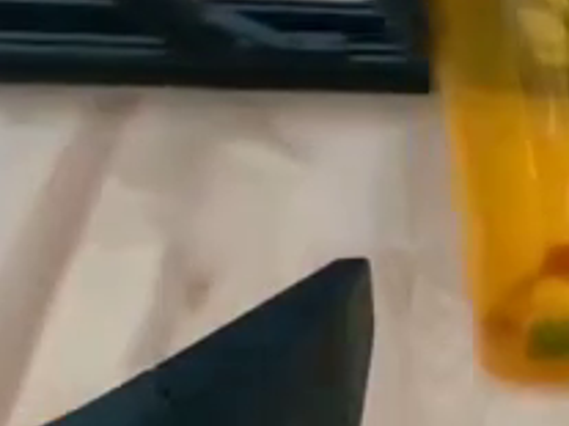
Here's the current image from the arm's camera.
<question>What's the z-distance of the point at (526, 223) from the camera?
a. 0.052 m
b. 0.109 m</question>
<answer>b.</answer>
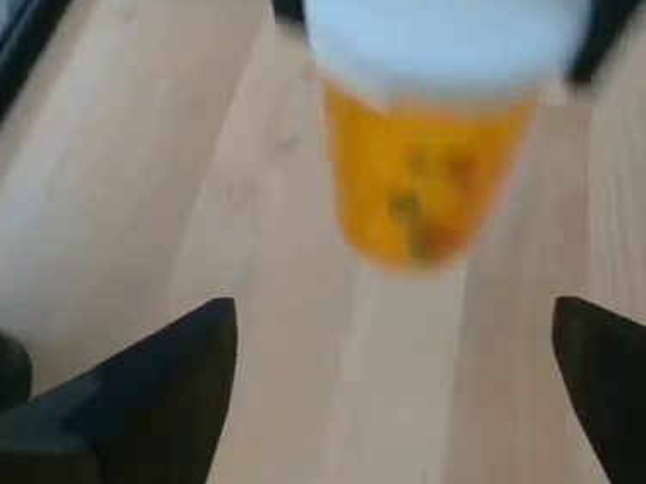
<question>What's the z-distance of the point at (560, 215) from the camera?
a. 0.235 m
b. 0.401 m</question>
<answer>a.</answer>
